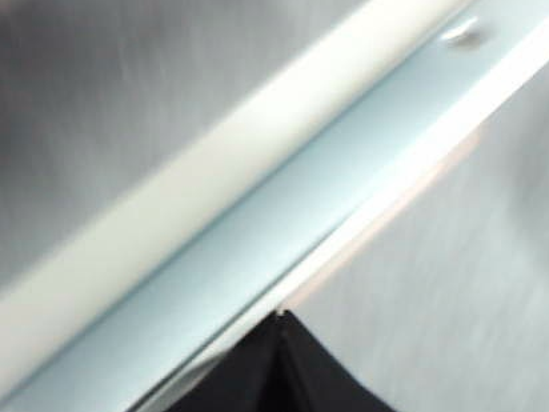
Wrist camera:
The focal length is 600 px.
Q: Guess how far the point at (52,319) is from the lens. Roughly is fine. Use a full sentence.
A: The distance between the lens and the point at (52,319) is 12 cm.
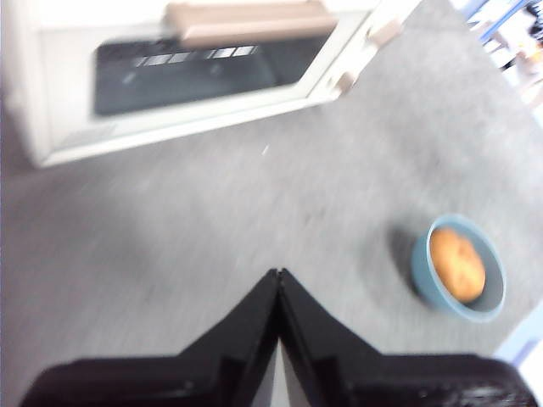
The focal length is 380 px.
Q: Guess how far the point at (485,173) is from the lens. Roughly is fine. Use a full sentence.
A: The distance between the lens and the point at (485,173) is 65 cm.
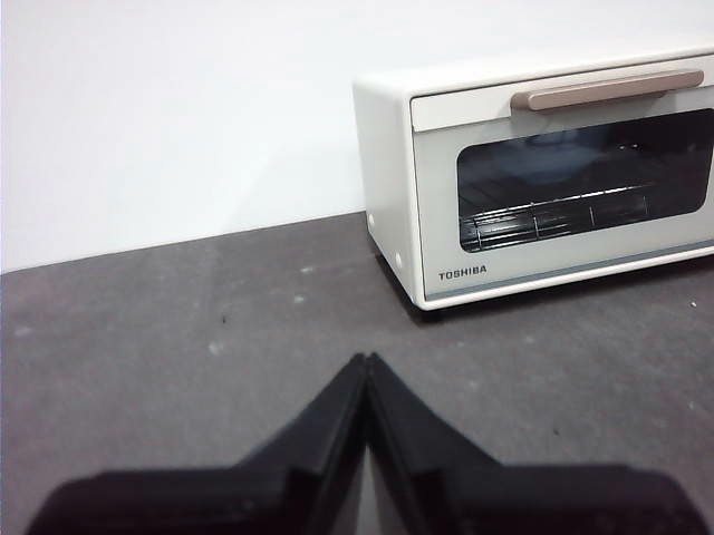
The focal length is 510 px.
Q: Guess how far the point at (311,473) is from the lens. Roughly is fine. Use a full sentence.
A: The distance between the lens and the point at (311,473) is 7 cm.
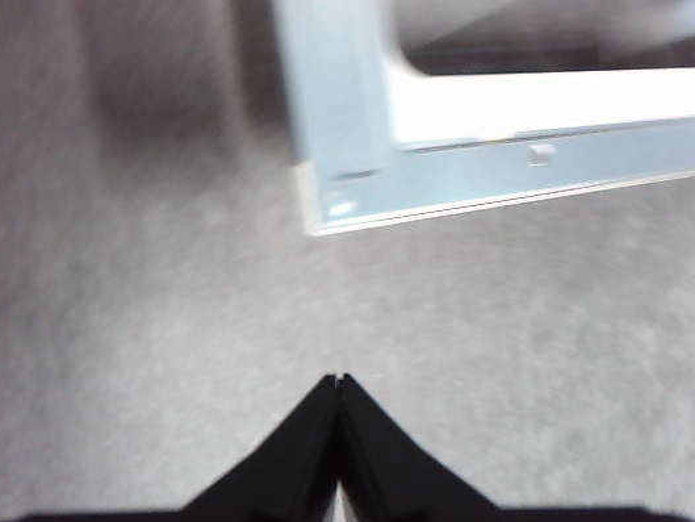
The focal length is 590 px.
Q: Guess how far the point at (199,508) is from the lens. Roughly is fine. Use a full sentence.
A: The distance between the lens and the point at (199,508) is 8 cm.
